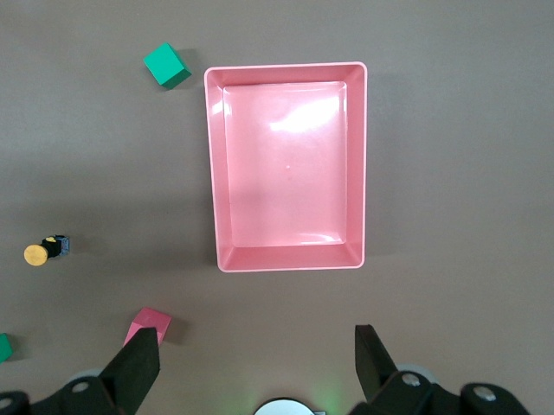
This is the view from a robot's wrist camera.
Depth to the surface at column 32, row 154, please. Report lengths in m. About 0.619 meters.
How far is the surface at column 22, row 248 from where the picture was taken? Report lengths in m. About 0.657 meters.
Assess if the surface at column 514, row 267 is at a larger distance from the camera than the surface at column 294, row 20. Yes.
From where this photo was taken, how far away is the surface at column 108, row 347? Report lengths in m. About 0.702 meters.
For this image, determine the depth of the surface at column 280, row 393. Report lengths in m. About 0.720 meters.
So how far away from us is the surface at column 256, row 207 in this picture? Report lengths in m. About 0.634 meters.
